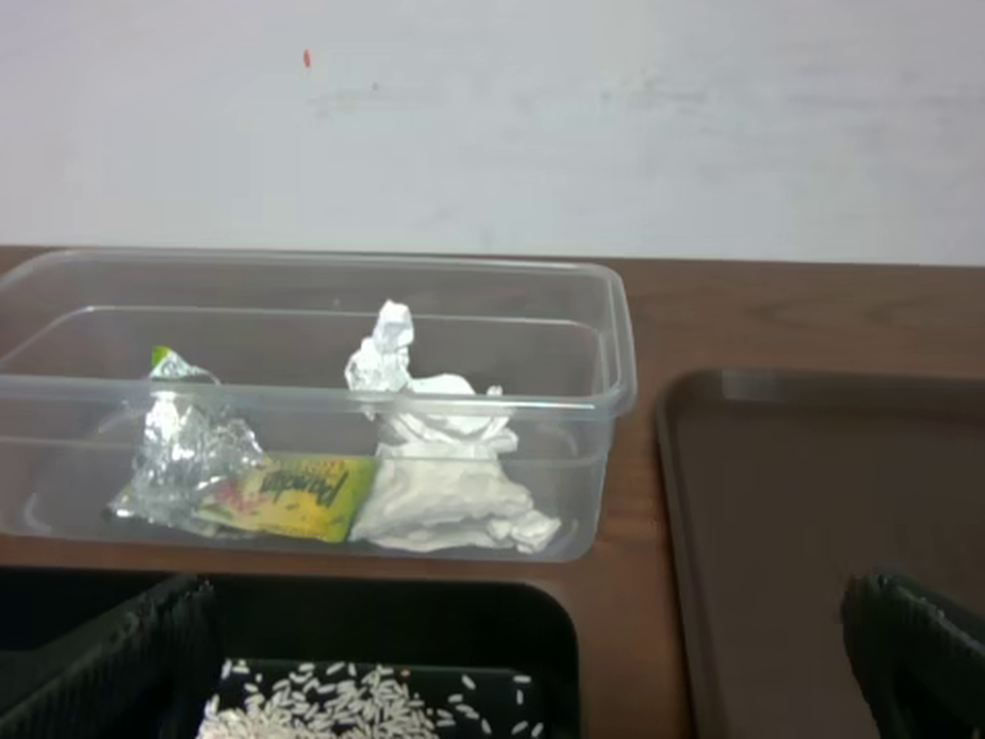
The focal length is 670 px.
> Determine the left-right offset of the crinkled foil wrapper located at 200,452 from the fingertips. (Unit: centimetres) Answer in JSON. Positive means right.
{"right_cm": -13.5}
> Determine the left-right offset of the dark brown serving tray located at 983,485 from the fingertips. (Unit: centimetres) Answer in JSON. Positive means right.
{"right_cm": 24.5}
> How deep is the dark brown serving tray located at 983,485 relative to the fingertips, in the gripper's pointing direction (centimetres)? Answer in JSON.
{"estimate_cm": 22.2}
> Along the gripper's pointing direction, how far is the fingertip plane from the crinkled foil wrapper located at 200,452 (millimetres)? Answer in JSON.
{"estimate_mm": 159}
